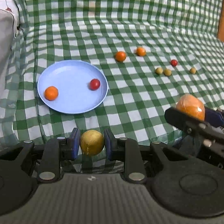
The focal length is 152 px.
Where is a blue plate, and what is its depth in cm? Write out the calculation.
Position in the image: (74, 105)
Opposite edges: (37, 85), (108, 88)
Apparent size = sqrt((108 - 37)**2 + (88 - 85)**2) = 71 px
Physical size ~ 19.7 cm
Distance from the camera = focal length * physical size / apparent size = 152 * 19.7 / 71 = 42.2 cm
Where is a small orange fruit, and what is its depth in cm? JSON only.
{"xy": [51, 93], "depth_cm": 38.3}
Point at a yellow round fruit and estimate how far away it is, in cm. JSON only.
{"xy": [91, 142], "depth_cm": 12.4}
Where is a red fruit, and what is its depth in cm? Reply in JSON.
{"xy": [94, 84], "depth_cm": 42.5}
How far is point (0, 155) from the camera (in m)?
0.071
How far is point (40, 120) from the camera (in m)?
0.354
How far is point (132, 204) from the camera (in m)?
0.043
